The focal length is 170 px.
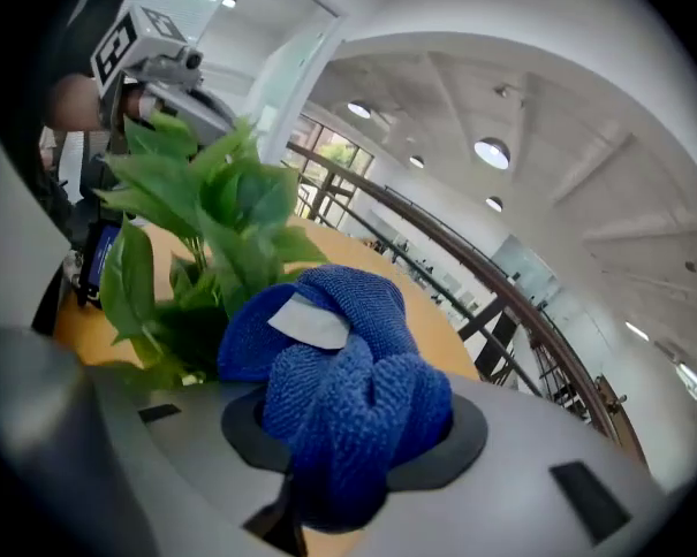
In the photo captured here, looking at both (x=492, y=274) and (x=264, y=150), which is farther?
(x=264, y=150)

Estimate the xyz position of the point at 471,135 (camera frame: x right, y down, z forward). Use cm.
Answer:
(309.2, -364.0, 303.3)

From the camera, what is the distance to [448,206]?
5.249 meters

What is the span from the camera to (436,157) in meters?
4.924

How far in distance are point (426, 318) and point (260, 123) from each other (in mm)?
1969

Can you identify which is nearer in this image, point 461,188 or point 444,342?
point 444,342

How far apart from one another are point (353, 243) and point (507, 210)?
617.5cm

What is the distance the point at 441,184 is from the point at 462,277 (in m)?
3.406

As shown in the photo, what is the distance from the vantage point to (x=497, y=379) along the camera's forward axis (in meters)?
3.210

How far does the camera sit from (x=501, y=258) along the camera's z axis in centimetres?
455.4

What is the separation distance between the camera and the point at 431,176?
17.514 feet

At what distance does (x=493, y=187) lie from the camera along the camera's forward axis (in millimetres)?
4075

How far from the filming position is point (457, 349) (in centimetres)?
47.5

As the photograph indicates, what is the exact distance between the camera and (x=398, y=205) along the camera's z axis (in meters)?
0.859

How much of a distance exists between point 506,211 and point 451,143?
2725 millimetres

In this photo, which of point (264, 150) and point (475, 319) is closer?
point (475, 319)

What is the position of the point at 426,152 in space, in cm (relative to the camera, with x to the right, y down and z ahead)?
(254.7, -415.4, 464.0)
